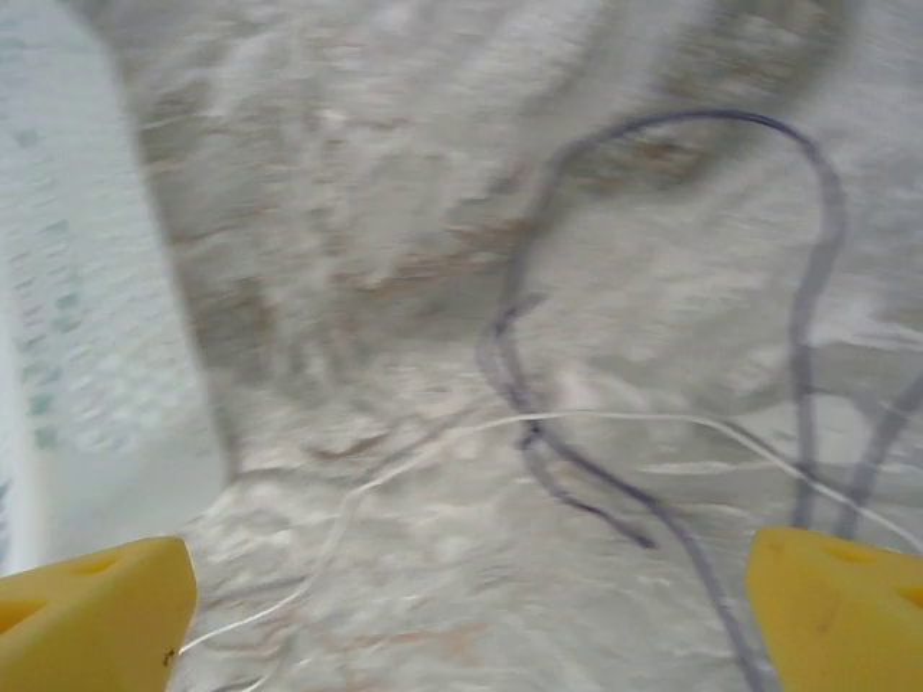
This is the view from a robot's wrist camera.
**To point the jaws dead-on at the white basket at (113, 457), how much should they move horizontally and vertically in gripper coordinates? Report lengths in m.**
Left 0.112 meters and down 0.036 meters.

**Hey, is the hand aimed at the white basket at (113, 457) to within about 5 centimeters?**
No.

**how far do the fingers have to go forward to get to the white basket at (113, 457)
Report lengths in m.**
Approximately 0.077 meters.

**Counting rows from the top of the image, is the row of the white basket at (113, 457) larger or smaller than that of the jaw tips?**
Smaller.

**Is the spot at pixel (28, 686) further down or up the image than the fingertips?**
Down.

